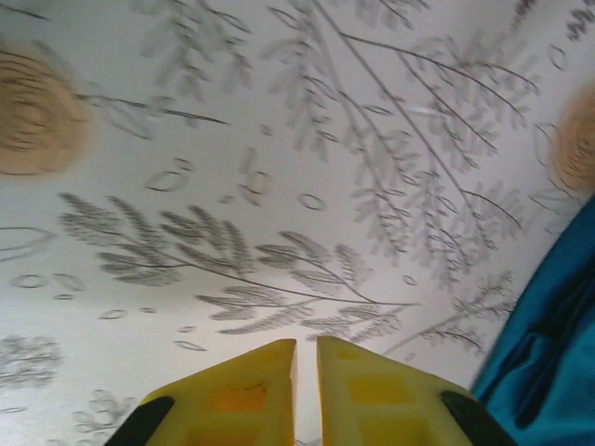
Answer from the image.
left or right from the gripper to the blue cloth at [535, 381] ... Right
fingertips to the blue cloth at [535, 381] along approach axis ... 4 cm
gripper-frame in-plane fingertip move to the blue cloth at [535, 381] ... 10 cm right and 5 cm down
